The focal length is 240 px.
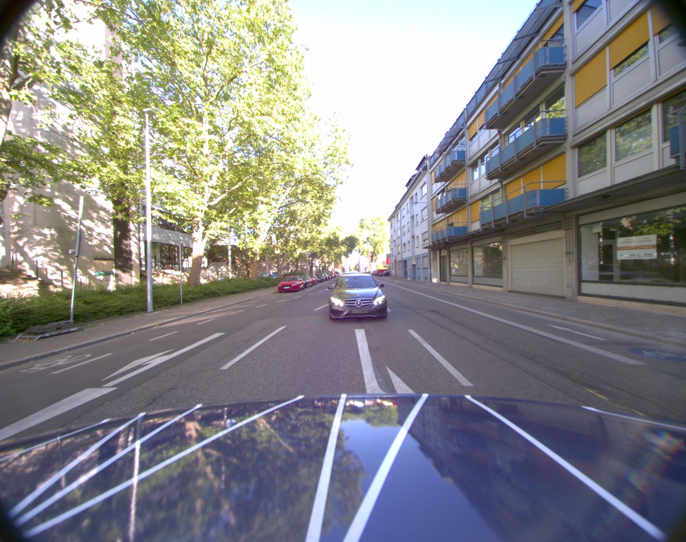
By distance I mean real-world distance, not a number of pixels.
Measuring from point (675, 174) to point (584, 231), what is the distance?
4.27m

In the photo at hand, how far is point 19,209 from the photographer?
1293 cm

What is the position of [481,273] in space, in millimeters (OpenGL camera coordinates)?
(9818, 24, -17211)

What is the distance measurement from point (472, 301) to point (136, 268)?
940 inches

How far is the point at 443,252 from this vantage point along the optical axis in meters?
22.7

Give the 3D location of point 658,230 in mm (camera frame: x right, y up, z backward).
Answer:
(16941, 2308, -12988)

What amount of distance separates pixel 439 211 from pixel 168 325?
20.0m

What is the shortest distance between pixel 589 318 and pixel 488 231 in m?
7.10

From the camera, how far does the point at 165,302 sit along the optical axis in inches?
454

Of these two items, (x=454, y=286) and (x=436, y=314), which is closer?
(x=436, y=314)

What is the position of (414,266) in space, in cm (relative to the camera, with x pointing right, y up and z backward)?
(1009, 109, -3446)

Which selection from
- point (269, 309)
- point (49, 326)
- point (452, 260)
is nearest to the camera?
point (49, 326)

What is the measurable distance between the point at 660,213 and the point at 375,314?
27.6 ft

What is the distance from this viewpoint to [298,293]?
796 inches

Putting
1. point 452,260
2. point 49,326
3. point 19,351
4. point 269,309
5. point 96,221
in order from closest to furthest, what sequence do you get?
1. point 19,351
2. point 49,326
3. point 269,309
4. point 96,221
5. point 452,260

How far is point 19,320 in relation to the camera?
638 centimetres

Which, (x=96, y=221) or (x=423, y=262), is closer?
(x=96, y=221)

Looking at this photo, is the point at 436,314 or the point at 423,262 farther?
the point at 423,262

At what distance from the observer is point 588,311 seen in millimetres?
8030

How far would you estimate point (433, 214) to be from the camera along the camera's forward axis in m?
25.2

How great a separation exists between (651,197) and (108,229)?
27.0 m

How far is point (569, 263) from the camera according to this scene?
952 centimetres

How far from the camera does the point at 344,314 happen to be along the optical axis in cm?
696
